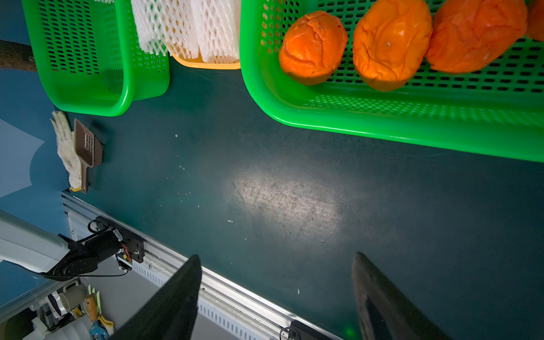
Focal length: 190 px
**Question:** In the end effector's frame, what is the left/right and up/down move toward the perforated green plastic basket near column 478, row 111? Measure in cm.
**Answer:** right by 18.6, up by 4.8

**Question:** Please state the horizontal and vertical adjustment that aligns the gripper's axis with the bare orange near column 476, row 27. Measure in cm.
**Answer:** right by 15.7, up by 10.8

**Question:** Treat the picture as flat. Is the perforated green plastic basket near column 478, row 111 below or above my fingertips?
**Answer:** above

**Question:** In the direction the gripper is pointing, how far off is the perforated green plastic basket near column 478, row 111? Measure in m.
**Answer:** 0.112

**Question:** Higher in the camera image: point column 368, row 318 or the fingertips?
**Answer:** the fingertips

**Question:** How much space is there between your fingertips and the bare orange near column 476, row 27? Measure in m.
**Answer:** 0.221

